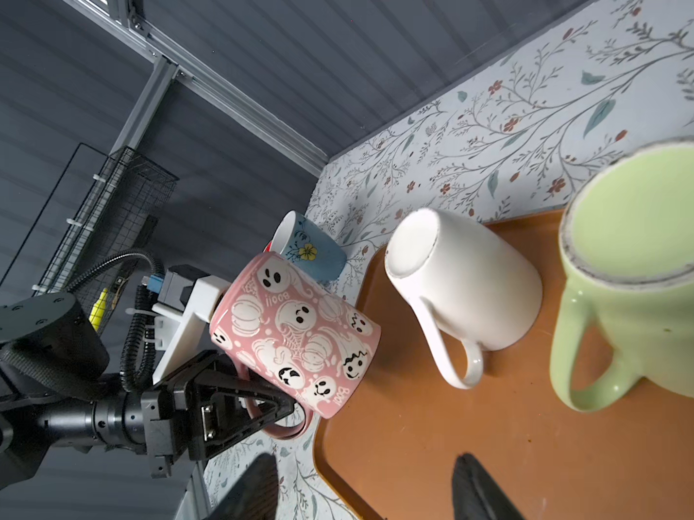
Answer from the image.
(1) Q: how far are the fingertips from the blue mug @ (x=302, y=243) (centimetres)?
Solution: 40.1 cm
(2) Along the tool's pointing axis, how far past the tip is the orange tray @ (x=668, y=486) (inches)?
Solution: 1.6 in
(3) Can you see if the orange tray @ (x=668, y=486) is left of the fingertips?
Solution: Nope
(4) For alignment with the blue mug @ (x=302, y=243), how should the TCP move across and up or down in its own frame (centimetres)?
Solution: Left 9.8 cm / down 7.1 cm
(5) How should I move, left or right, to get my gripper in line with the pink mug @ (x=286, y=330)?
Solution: Left
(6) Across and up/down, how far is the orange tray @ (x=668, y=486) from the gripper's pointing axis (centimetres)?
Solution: Right 14.5 cm / down 6.4 cm
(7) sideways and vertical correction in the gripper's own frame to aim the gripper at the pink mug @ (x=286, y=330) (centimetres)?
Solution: Left 6.2 cm / down 4.8 cm
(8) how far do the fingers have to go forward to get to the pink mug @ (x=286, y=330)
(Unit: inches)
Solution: 5.5 in
